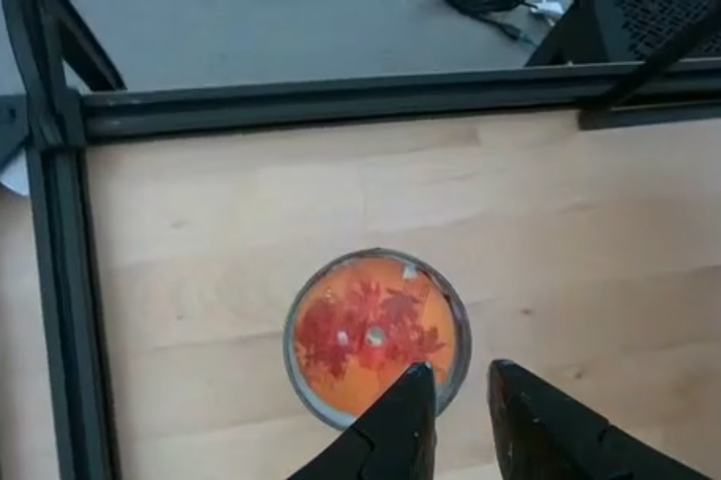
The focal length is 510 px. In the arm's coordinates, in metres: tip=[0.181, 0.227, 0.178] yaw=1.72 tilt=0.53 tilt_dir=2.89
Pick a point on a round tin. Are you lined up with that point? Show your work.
Round tin: pixel (377, 318)
Spot straight below the gripper: (376, 367)
Gap right in the picture ≈ 0.000 m
Gap up in the picture ≈ 0.022 m
Picture right, in the arm's axes = (cos(yaw), sin(yaw)) = (cos(1.72), sin(1.72)) = (-0.149, 0.989)
Picture up, in the arm's axes = (-sin(yaw), cos(yaw)) = (-0.989, -0.149)
Move = gap right * picture right + gap up * picture up = 0.000 * (-0.149, 0.989) + 0.022 * (-0.989, -0.149) = (-0.022, -0.003) m
Target = tip + move = (0.181, 0.227) + (-0.022, -0.003) = (0.159, 0.224) m
Distance to move = sqrt((-0.022)^2 + (-0.003)^2) = 0.022 m
Lined up (within 0.02 m)? 0.022 >= 0.02, so no
